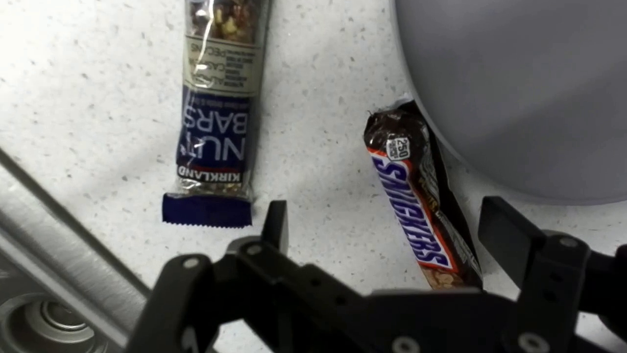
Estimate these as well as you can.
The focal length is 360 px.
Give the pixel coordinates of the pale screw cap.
I can't find the pale screw cap in this picture.

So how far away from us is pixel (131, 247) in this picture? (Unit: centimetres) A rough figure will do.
21 cm

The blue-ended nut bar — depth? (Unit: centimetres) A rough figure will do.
16 cm

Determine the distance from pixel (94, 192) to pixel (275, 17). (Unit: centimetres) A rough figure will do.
13 cm

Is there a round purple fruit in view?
No

